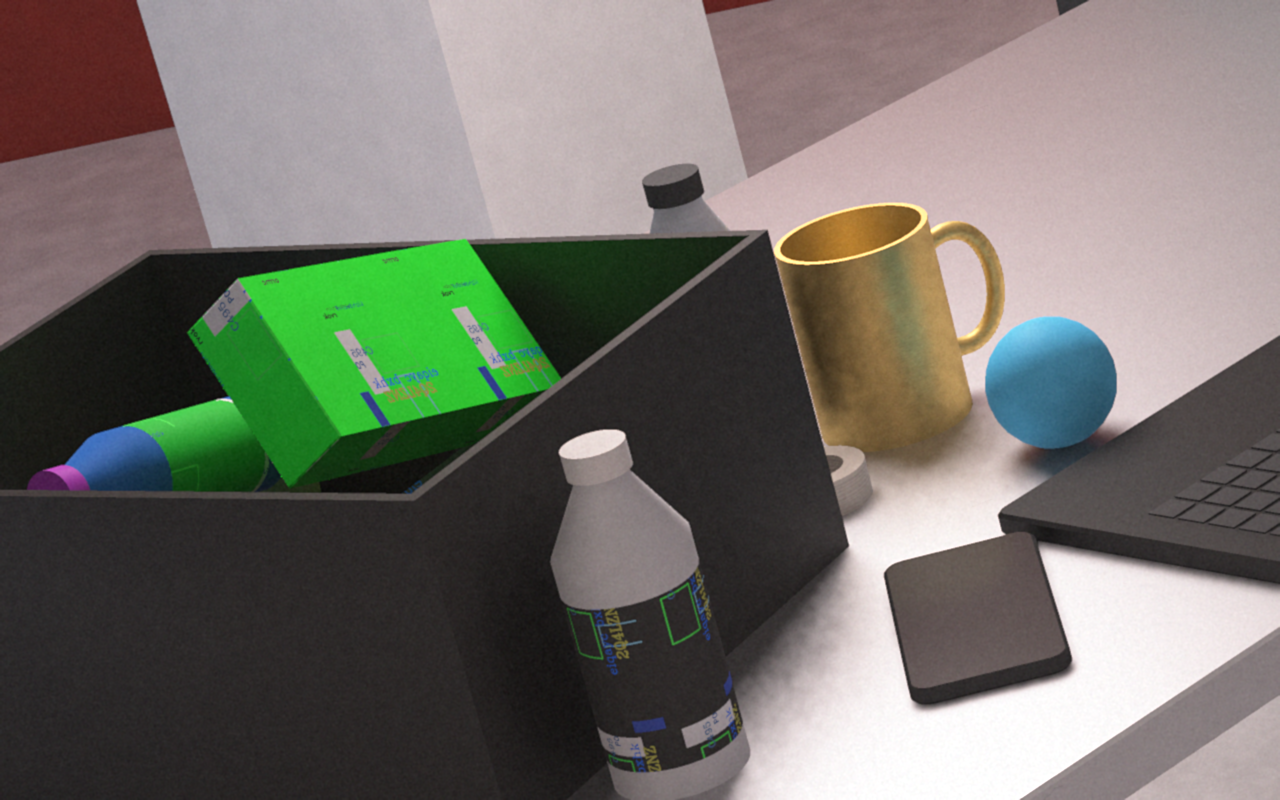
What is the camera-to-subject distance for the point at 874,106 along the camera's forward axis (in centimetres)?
517.4

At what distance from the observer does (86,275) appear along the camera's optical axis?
535.3 cm

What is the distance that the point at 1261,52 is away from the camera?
2.73 m

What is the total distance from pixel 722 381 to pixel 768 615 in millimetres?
119

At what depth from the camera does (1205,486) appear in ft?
6.82

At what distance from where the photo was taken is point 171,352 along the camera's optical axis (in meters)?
2.34

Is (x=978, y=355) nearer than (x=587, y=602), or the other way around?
(x=587, y=602)

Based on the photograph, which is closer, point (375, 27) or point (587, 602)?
point (587, 602)

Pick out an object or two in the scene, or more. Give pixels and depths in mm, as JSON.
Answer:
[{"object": "mug", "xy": [883, 322], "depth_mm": 2239}, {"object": "ball", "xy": [1051, 382], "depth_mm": 2166}]

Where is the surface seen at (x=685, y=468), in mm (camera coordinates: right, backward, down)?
(21, -2042, 32)

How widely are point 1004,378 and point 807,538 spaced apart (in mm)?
138

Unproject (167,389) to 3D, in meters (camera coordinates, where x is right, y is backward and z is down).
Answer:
(-0.253, -2.334, -0.006)

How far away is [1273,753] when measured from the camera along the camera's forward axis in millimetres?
3348

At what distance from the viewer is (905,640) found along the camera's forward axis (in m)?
2.01

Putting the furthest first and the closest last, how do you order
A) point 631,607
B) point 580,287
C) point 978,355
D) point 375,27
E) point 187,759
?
point 375,27 > point 978,355 > point 580,287 > point 187,759 > point 631,607

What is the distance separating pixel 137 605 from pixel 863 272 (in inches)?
17.43

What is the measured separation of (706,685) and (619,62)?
2.00 m

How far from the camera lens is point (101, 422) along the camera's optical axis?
2292 millimetres
